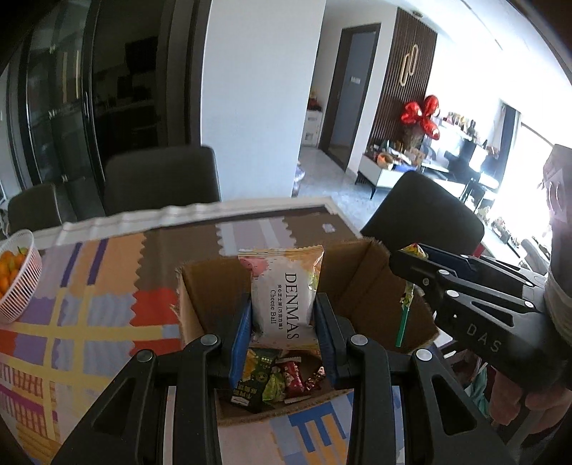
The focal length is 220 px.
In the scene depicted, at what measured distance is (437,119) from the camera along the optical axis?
6.311ft

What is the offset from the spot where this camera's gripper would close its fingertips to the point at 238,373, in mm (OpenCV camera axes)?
(-17, 15, -59)

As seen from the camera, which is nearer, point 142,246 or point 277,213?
point 142,246

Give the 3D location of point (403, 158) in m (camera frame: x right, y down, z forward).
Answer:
(1.317, -0.928, 2.013)

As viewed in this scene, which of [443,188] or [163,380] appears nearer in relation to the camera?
[163,380]

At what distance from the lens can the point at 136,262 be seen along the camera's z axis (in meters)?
0.361

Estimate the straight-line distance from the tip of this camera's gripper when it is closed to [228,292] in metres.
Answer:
0.124

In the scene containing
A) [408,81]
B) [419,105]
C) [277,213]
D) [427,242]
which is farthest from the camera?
[419,105]

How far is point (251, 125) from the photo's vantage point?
1.086 metres

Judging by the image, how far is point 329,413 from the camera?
22.3 cm

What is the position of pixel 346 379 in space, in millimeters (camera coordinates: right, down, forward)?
(22, 48, 65)

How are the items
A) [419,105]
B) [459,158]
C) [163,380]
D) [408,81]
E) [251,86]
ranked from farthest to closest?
[459,158], [419,105], [408,81], [251,86], [163,380]

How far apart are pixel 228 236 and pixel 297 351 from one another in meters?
0.276

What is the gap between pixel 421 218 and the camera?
61.9 cm

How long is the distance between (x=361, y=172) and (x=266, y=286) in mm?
2513

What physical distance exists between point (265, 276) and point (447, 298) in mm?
91

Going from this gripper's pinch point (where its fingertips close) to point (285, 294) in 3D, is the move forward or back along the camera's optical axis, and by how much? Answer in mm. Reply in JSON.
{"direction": "back", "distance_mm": 22}

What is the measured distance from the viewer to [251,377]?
220mm

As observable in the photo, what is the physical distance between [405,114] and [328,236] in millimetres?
2312

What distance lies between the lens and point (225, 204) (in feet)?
1.765

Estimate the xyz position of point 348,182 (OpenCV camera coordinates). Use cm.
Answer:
(78.0, -73.5, 249.9)

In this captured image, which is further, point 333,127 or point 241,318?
point 333,127

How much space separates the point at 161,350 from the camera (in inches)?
9.99

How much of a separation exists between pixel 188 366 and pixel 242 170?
4.317 ft

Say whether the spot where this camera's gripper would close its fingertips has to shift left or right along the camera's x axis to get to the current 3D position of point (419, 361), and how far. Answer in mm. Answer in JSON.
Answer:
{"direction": "right", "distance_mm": 50}

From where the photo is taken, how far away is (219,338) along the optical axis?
0.260 feet

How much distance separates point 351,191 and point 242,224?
2.100 meters
